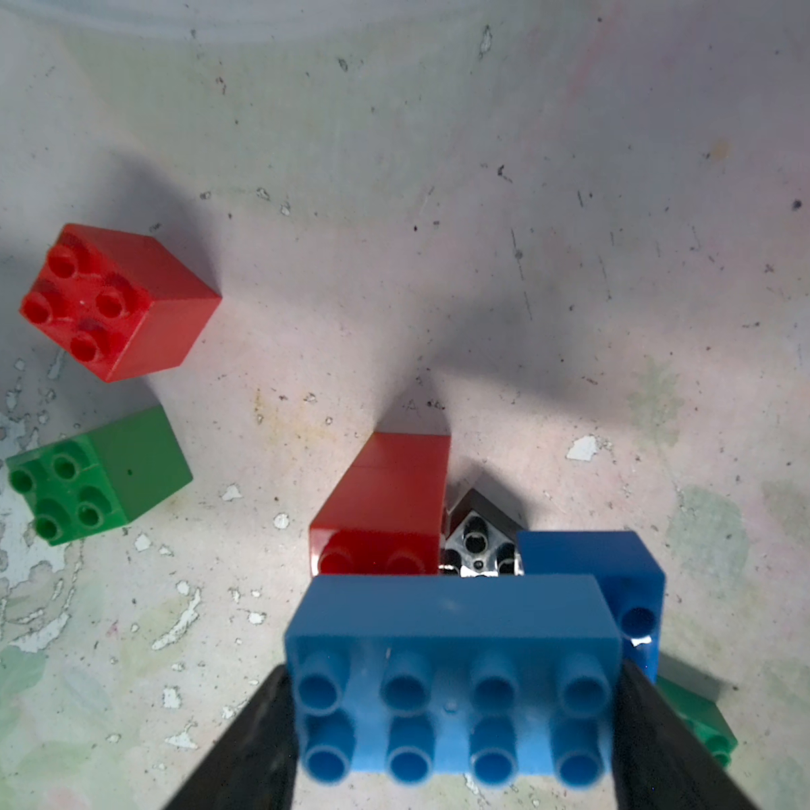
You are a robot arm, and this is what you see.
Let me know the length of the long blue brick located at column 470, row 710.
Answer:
approximately 53 mm
